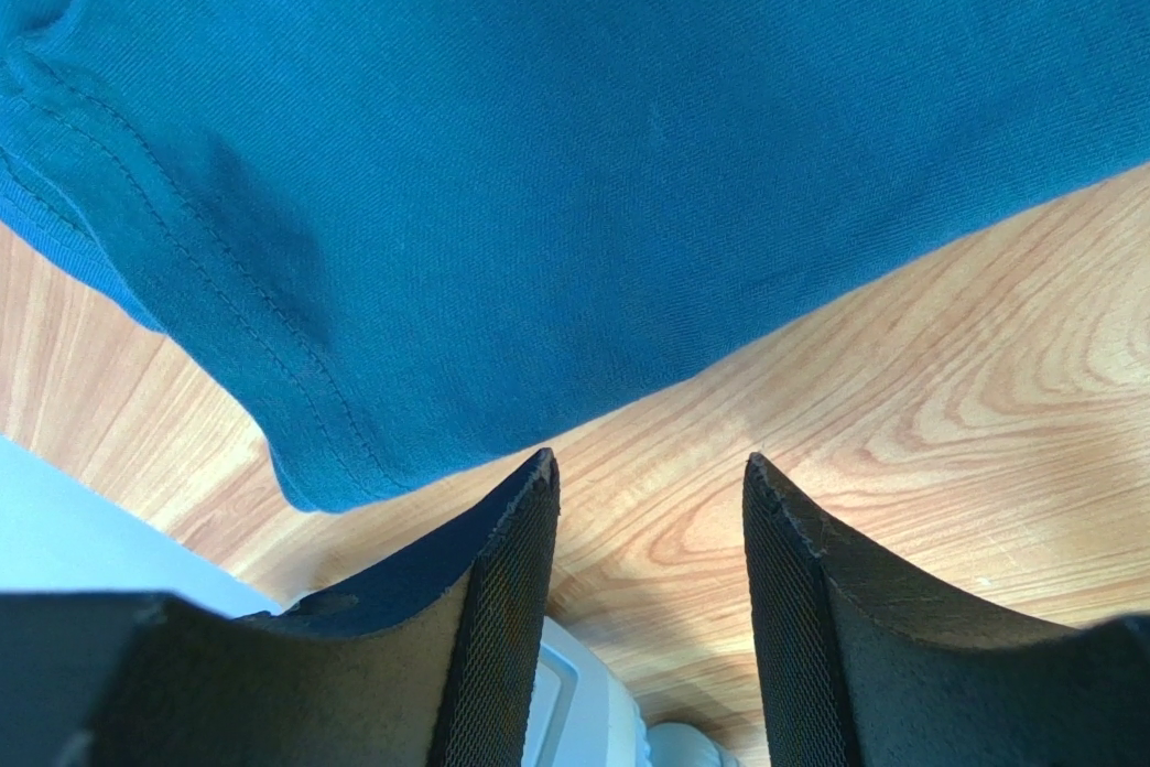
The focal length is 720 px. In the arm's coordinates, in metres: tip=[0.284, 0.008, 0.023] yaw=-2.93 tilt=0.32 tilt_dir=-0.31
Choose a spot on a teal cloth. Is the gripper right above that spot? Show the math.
Teal cloth: at (459, 195)
Going straight down, the gripper lands at: (670, 417)
Gap right in the picture ~ -0.040 m
Gap up in the picture ~ 0.051 m
Picture right, in the arm's axes = (cos(yaw), sin(yaw)) = (cos(-2.93), sin(-2.93)) = (-0.978, -0.210)
Picture up, in the arm's axes = (-sin(yaw), cos(yaw)) = (0.210, -0.978)
Move = gap right * picture right + gap up * picture up = -0.040 * (-0.978, -0.210) + 0.051 * (0.210, -0.978) = (0.050, -0.041) m
New position = tip + move = (0.284, 0.008) + (0.050, -0.041) = (0.334, -0.033) m
Length of the move = sqrt(0.050**2 + (-0.041)**2) = 0.065 m
Lined up (within 0.02 m)? 0.065 >= 0.02, so no
